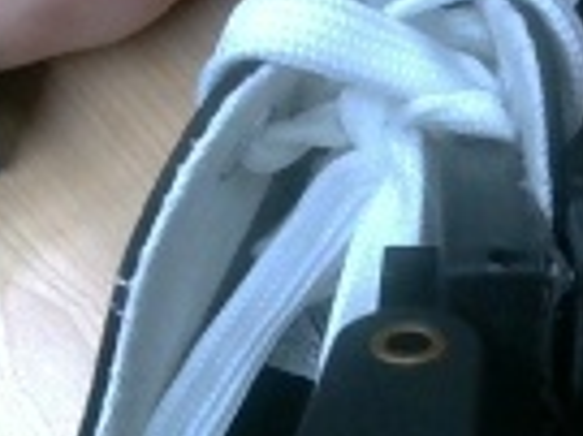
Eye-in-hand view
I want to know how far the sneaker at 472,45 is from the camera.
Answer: ~0.123 metres
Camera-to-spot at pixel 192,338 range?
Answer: ~0.127 metres
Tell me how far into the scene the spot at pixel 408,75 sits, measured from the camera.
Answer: ~0.112 metres
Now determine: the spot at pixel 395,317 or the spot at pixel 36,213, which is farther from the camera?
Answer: the spot at pixel 36,213
